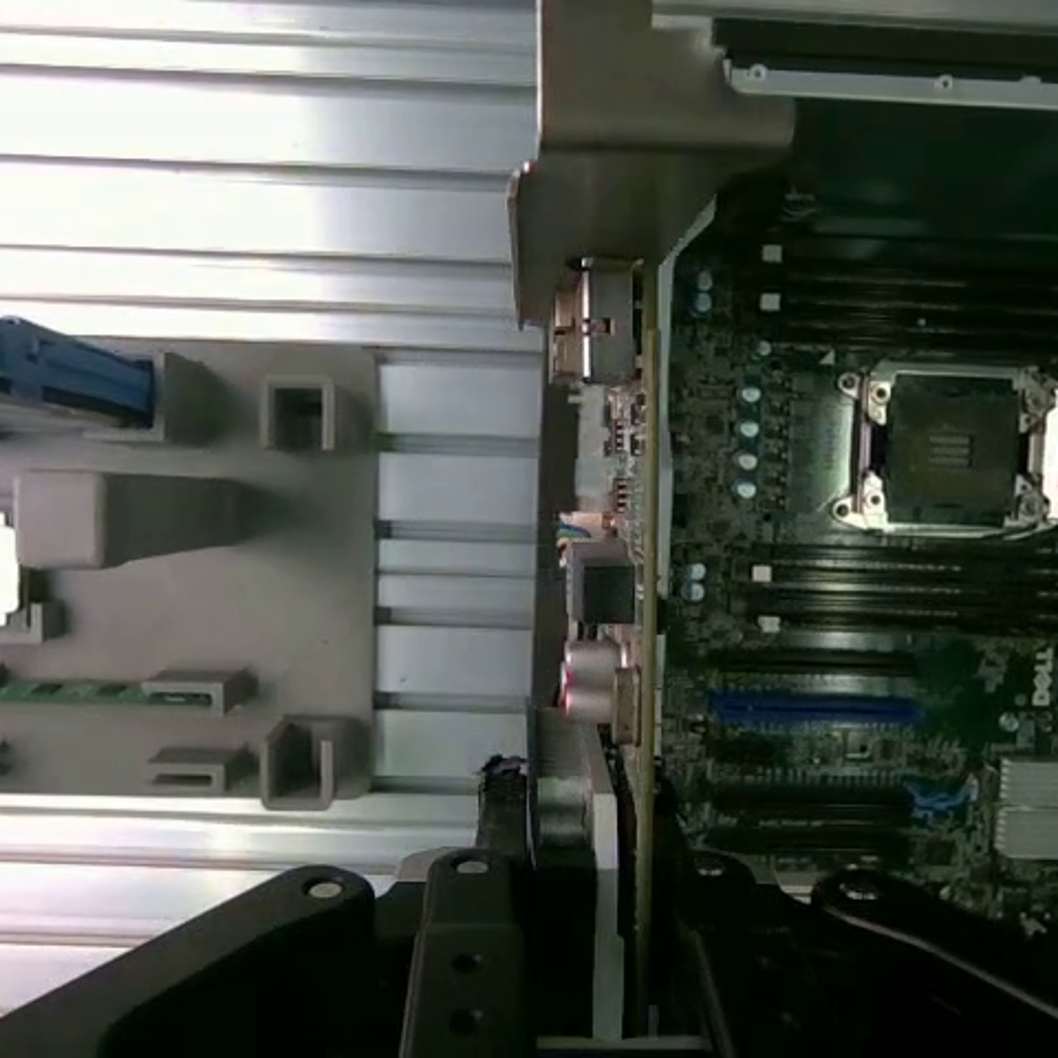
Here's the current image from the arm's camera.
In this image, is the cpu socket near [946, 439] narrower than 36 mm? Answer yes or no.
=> no
